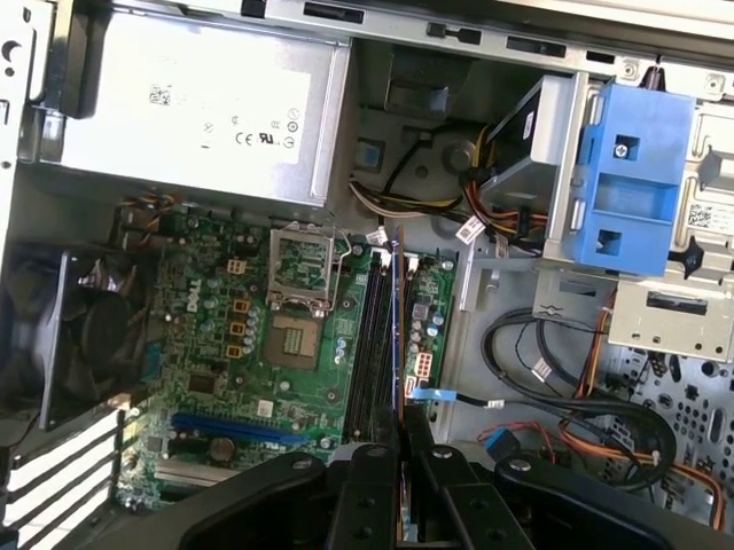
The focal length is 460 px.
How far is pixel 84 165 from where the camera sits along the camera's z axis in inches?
8.48

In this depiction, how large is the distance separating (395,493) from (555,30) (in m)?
0.203

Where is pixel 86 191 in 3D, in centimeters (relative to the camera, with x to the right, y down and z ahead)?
(-16.0, -5.0, 25.5)

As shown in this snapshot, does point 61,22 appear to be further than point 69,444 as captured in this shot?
No

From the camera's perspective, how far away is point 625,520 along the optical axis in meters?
0.086

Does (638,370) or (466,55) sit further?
(638,370)

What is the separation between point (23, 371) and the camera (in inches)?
8.81

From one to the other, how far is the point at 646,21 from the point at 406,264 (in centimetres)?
20.6

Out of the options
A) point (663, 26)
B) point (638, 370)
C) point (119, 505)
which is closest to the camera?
point (663, 26)

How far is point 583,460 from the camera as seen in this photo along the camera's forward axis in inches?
14.07

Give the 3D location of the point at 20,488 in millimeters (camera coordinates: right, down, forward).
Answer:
(-201, 121, 260)

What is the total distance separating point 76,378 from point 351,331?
187 millimetres

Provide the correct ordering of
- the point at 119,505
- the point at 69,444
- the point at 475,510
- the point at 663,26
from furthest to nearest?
1. the point at 119,505
2. the point at 69,444
3. the point at 663,26
4. the point at 475,510

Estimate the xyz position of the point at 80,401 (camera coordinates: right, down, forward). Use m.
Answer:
(-0.160, 0.068, 0.250)

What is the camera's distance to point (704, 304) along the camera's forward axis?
21.3 cm

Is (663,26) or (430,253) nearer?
(663,26)

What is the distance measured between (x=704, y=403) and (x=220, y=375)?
33.7 cm

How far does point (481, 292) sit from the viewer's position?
371 millimetres

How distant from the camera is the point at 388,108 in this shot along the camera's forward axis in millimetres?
215

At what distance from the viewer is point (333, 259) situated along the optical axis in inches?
13.39

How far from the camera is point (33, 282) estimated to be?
0.221 metres

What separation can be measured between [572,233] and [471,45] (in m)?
0.098

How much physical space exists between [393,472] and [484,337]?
27.8 cm
